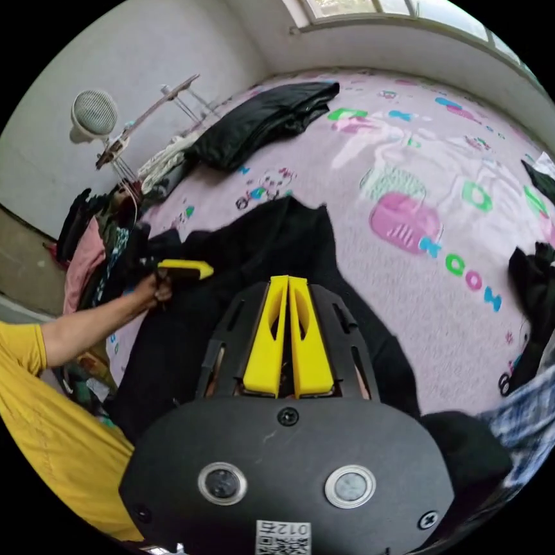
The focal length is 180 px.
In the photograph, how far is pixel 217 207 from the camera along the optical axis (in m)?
0.480

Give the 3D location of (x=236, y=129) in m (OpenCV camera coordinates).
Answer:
(-0.138, -0.482, 0.466)

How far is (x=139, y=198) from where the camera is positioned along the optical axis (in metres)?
0.748

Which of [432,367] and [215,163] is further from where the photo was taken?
[215,163]

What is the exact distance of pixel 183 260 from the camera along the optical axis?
1.157ft

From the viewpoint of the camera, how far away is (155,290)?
34.9cm

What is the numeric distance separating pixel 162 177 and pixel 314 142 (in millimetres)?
686

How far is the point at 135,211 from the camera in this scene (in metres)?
0.740

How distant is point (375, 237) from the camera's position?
0.899 ft

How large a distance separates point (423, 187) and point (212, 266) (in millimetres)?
461

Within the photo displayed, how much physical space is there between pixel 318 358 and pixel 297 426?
3.0 cm

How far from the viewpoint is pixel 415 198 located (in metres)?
0.265

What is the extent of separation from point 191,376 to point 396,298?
1.265 feet

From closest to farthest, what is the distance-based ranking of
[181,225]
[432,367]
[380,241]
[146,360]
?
[432,367]
[380,241]
[146,360]
[181,225]

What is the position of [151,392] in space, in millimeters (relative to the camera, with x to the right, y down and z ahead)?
(-324, 291, 342)

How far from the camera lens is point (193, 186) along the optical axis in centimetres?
60.9

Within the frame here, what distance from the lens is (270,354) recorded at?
0.226ft

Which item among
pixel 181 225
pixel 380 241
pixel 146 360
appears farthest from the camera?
pixel 181 225

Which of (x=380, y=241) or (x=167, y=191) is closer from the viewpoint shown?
(x=380, y=241)

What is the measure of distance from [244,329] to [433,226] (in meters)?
0.347

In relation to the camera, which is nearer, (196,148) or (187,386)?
(187,386)

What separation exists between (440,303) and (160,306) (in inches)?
21.72

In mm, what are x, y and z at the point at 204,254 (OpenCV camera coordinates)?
(-148, -47, 349)
